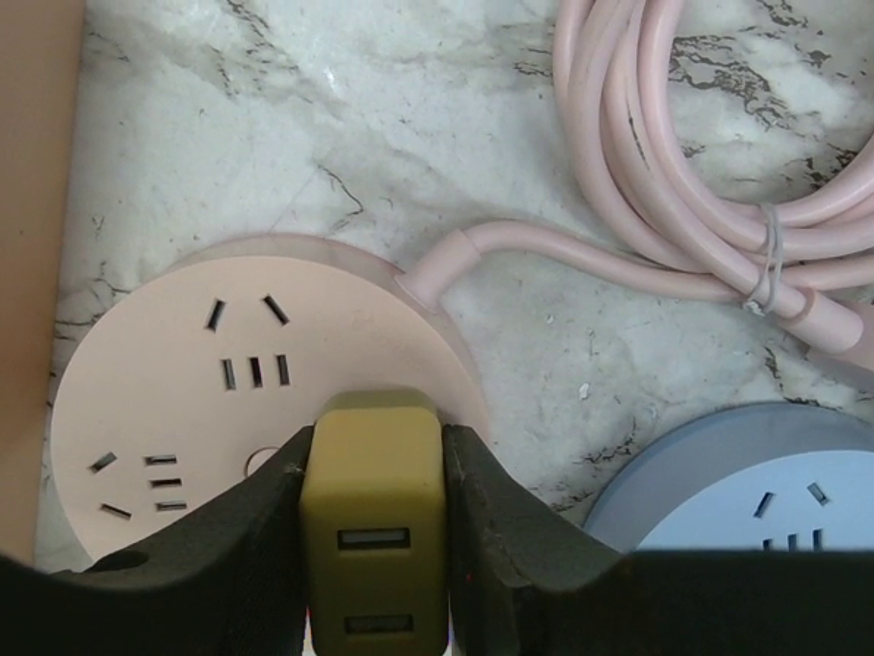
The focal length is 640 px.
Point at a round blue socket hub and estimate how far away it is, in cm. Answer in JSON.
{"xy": [773, 476], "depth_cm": 15.5}
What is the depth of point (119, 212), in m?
0.164
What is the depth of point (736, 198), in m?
0.161
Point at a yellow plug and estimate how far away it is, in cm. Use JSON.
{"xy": [371, 492], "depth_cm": 11.1}
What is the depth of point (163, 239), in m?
0.166
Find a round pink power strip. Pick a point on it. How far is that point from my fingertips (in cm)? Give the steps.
Where the fingertips would meet: pixel (383, 439), depth: about 14.9 cm
Round pink power strip: pixel (277, 323), depth: about 14.4 cm
Ahead = object depth - fingertip depth = 14.4 - 14.9 = -0.5 cm
Right of the fingertips: about -2.4 cm
Down from the fingertips: about -2.7 cm
Straight-line distance = sqrt(ahead^2 + right^2 + down^2) = sqrt((-0.5)^2 + (-2.4)^2 + (-2.7)^2) = 3.6 cm
